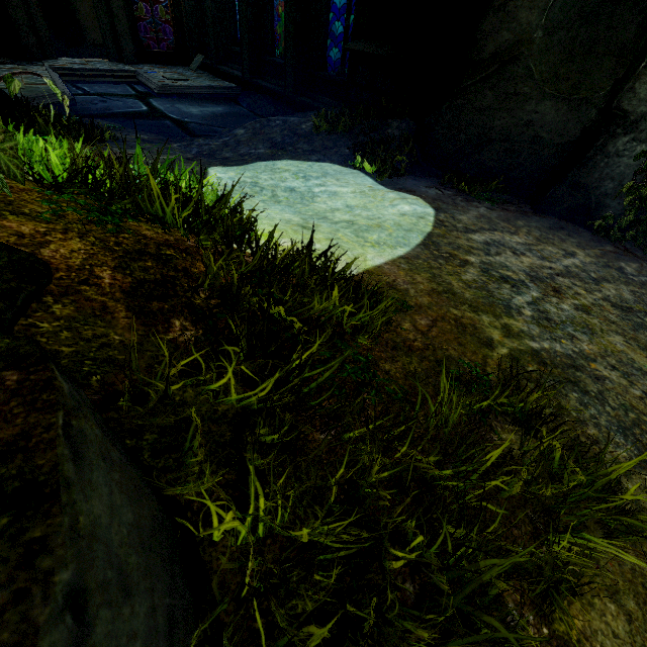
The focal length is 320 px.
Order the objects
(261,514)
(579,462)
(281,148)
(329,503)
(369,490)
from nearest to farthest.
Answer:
(261,514) → (329,503) → (369,490) → (579,462) → (281,148)

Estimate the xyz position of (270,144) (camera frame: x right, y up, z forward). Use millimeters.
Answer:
(-1241, 4195, 7562)

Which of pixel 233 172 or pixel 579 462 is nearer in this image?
pixel 579 462

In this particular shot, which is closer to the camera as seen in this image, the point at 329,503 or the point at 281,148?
the point at 329,503

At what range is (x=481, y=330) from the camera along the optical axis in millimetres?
2723

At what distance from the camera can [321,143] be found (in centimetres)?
746

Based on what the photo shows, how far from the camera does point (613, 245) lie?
5145 millimetres

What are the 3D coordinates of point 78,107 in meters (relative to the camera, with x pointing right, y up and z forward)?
(-7.26, 6.39, 9.58)

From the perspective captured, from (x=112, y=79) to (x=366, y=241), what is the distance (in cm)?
1524

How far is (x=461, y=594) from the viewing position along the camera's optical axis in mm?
1090

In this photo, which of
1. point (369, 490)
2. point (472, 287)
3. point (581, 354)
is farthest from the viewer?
point (472, 287)

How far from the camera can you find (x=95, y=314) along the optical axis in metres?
1.35

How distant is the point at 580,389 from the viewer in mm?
2412

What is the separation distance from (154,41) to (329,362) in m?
30.1

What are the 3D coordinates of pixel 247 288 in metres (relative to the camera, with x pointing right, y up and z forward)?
(-0.40, 0.18, 1.68)

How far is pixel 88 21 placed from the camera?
1759 centimetres

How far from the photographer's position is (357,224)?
13.7ft

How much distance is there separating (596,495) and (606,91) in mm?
5772

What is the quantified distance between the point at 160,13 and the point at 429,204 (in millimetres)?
25430

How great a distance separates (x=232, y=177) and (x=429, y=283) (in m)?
4.31

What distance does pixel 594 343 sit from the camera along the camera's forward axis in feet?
9.89

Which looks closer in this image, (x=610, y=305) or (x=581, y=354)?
(x=581, y=354)

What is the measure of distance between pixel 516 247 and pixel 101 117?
36.2 ft
